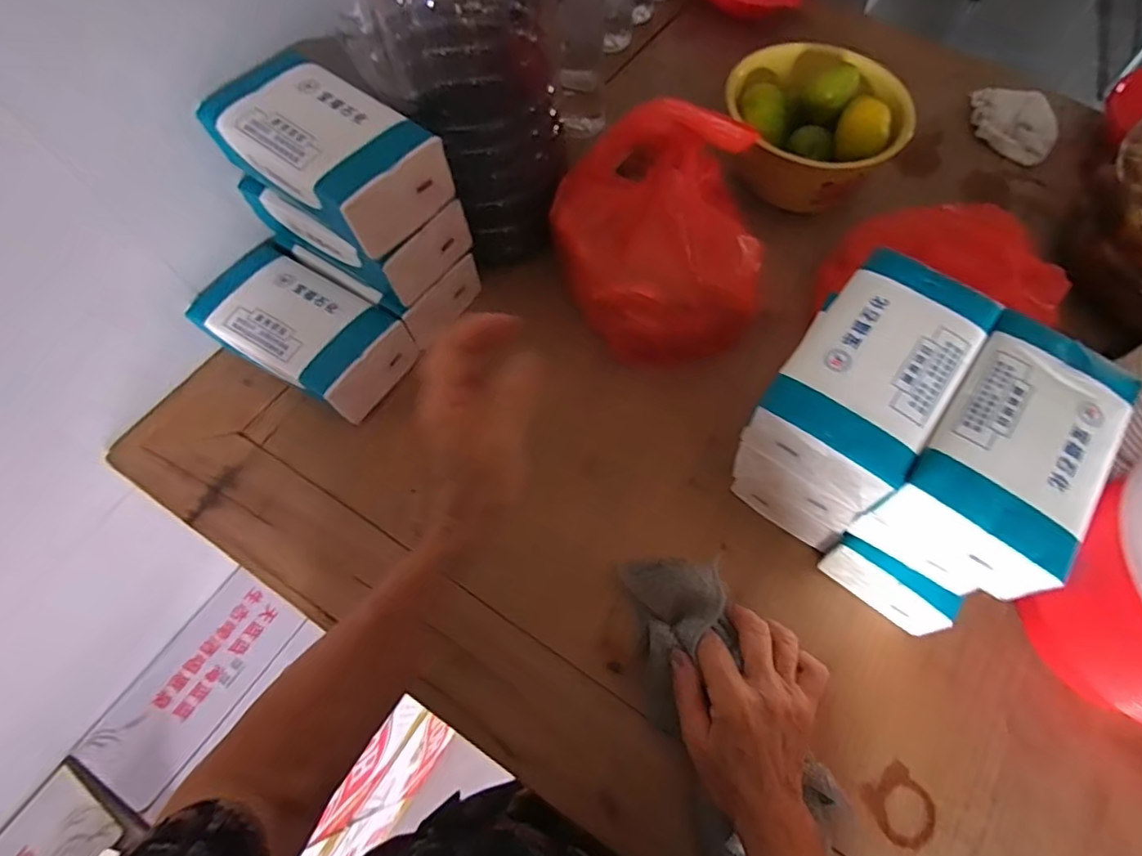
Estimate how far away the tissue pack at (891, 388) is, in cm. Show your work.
Edges: (925, 267), (788, 501)
True span ≈ 17.3 cm
Apparent span = sqrt((925 - 788)^2 + (501 - 267)^2) = 271 px
Focal length ≈ 570 px
Depth = focal length * true span / apparent span = 570 * 17.3 / 271 = 36.4 cm
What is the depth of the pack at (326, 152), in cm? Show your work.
Edges: (247, 70), (421, 226)
True span ≈ 17.6 cm
Apparent span = sqrt((421 - 247)^2 + (226 - 70)^2) = 234 px
Depth = focal length * true span / apparent span = 570 * 17.6 / 234 = 42.9 cm
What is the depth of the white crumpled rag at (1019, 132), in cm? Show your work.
Edges: (970, 124), (1058, 124)
True span ≈ 10.5 cm
Apparent span = 1058 - 970 = 88 px
Depth = focal length * true span / apparent span = 570 * 10.5 / 88 = 68.0 cm
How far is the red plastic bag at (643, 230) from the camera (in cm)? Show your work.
Edges: (659, 97), (659, 362)
True span ≈ 23.4 cm
Apparent span = 362 - 97 = 265 px
Depth = focal length * true span / apparent span = 570 * 23.4 / 265 = 50.3 cm
